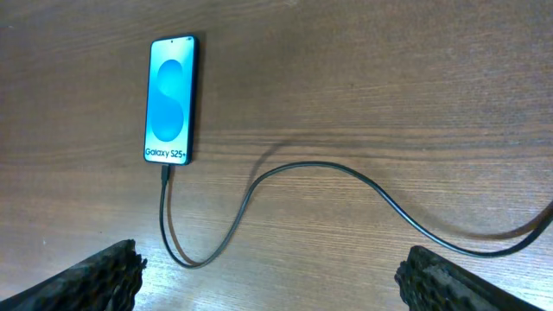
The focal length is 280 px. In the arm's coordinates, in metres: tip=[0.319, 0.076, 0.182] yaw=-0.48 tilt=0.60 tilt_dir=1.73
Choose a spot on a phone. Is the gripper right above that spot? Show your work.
Phone: at (174, 51)
Spot straight below the gripper: (350, 198)
Error right in the image: about -0.212 m
Error up in the image: about 0.175 m
Image right, in the arm's axes = (cos(yaw), sin(yaw)) = (cos(-0.48), sin(-0.48)) = (0.887, -0.462)
Image up, in the arm's axes = (-sin(yaw), cos(yaw)) = (0.462, 0.887)
Move = error right * image right + error up * image up = -0.212 * (0.887, -0.462) + 0.175 * (0.462, 0.887) = (-0.107, 0.253) m
Goal = tip + move = (0.319, 0.076) + (-0.107, 0.253) = (0.212, 0.329) m
Length of the move = sqrt((-0.107)^2 + 0.253^2) = 0.275 m
Lined up (within 0.02 m)? 0.275 >= 0.02, so no
